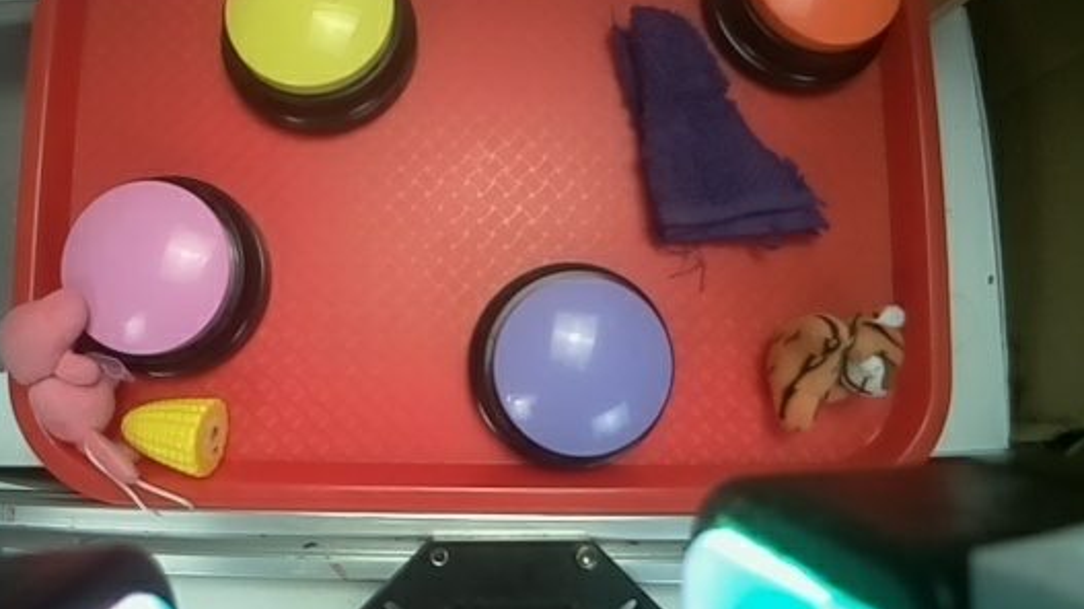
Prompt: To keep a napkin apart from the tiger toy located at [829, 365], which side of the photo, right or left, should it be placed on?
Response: left

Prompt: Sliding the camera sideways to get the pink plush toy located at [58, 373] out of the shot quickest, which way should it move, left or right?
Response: right

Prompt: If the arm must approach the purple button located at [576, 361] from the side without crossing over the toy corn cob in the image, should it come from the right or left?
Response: right

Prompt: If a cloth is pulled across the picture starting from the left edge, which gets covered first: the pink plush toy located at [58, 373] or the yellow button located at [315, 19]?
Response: the pink plush toy

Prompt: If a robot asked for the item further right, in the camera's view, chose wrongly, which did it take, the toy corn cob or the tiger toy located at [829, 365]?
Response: the toy corn cob

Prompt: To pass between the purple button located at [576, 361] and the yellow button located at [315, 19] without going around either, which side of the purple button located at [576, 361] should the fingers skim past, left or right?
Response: left

